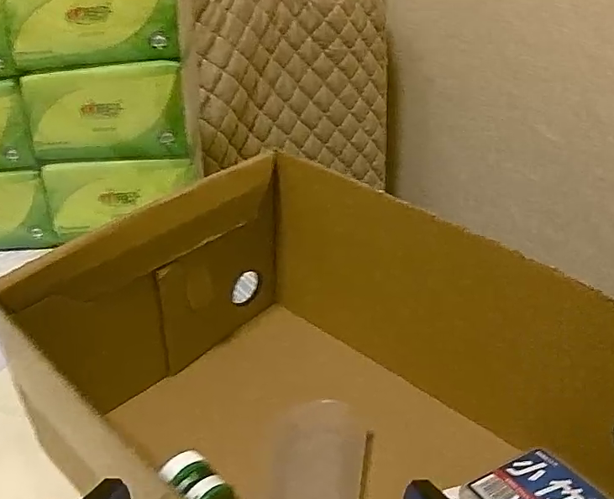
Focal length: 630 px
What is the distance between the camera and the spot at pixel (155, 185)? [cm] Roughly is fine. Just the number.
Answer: 51
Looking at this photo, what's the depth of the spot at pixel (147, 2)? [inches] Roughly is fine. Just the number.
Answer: 17
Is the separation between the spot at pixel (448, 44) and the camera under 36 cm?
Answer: no
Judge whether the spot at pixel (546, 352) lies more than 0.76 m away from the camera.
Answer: no
